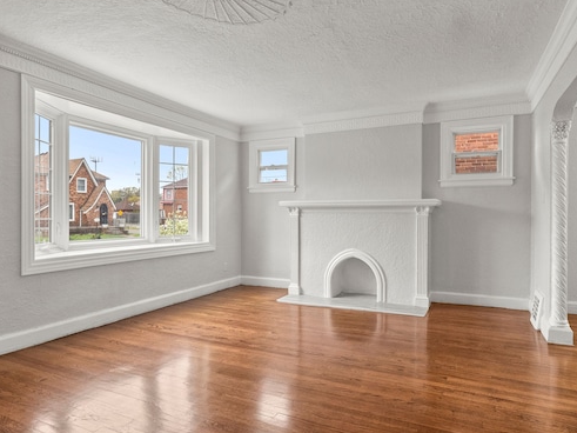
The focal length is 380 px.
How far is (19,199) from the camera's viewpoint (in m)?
3.22

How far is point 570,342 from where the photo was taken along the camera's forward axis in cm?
327

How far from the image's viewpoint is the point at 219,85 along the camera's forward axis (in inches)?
162

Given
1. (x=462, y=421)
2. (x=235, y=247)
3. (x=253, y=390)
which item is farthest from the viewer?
(x=235, y=247)

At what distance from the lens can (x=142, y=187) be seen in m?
5.01

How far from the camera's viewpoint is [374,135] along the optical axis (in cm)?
509

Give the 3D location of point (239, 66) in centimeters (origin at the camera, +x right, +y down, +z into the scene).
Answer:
(-46, -140, 359)

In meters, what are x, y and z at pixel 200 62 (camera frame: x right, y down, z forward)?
(-0.80, -1.39, 3.50)

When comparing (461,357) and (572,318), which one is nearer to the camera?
(461,357)

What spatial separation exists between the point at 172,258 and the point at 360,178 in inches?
105

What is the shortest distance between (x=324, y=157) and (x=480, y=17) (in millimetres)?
2878

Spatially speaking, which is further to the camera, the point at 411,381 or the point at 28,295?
the point at 28,295

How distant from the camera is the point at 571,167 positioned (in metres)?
4.37

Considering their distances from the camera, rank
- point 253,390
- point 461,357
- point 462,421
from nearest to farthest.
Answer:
1. point 462,421
2. point 253,390
3. point 461,357

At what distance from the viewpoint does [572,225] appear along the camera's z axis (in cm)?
439

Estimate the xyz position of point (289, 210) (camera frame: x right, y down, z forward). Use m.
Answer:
(0.02, -0.09, 5.26)

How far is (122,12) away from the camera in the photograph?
8.58 ft

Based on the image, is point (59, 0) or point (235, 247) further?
point (235, 247)

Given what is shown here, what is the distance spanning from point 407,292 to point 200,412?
3154 mm

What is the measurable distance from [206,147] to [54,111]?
2054 mm

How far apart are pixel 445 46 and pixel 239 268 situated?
4.34 metres

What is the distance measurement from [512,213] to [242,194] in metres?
3.82

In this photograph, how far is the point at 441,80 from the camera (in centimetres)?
396
